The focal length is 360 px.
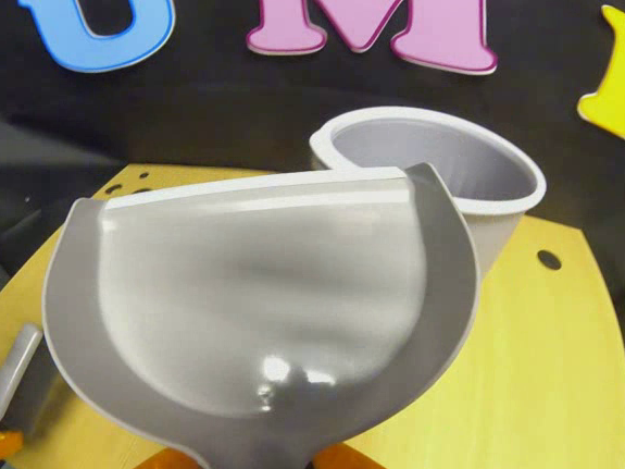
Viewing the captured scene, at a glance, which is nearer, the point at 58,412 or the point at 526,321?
the point at 58,412

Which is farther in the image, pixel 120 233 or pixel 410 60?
pixel 410 60

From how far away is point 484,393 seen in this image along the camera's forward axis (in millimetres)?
346

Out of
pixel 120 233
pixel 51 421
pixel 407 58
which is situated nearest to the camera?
pixel 120 233

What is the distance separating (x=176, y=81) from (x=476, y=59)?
45.0cm

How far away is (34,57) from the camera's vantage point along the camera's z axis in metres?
0.391

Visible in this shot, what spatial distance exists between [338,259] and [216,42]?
1.440 ft

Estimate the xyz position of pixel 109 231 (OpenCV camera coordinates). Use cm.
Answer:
(-11.0, -0.5, 16.7)

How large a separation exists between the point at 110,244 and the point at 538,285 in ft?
1.928

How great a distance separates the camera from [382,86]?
46.2 centimetres

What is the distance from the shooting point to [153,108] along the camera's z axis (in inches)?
21.11

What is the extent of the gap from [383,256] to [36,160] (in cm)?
76.3

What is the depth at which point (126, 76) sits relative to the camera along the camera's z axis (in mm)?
468

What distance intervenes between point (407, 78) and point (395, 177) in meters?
0.351

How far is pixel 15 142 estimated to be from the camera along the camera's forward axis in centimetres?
51.8

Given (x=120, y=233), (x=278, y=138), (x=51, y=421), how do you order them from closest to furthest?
(x=120, y=233)
(x=51, y=421)
(x=278, y=138)

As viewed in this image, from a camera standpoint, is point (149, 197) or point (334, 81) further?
point (334, 81)

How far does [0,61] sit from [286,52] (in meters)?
0.536

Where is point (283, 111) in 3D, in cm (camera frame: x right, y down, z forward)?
(-4.0, -22.9, 53.9)

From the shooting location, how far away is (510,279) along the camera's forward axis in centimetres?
49.9

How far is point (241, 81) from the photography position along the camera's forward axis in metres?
0.489

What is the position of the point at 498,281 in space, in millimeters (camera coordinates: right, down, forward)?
(298, 72, 496)

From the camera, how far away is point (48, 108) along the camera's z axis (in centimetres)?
49.9
